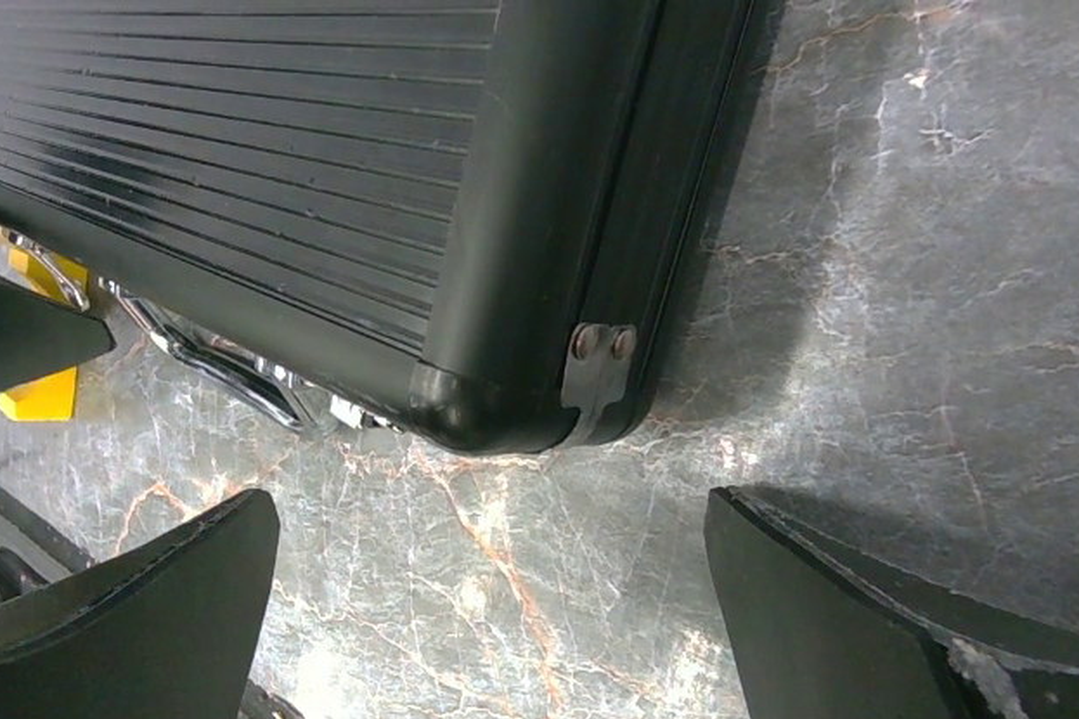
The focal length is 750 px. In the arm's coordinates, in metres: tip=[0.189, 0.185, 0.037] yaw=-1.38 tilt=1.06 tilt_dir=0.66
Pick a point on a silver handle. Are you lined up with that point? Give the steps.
Silver handle: pixel (222, 369)
Where the gripper would land if lowered straight down: (581, 492)
Offset right in the picture ≈ -0.141 m
Offset up in the picture ≈ 0.034 m
Picture right, in the arm's axes = (cos(yaw), sin(yaw)) = (cos(-1.38), sin(-1.38)) = (0.190, -0.982)
Picture up, in the arm's axes = (-sin(yaw), cos(yaw)) = (0.982, 0.190)
Move = offset right × picture right + offset up × picture up = -0.141 × (0.190, -0.982) + 0.034 × (0.982, 0.190) = (0.007, 0.145) m
Target = tip + move = (0.189, 0.185) + (0.007, 0.145) = (0.196, 0.330) m
Distance to move = √(0.007² + 0.145²) = 0.145 m
Lined up (within 0.02 m)? 0.145 ≥ 0.02, so no
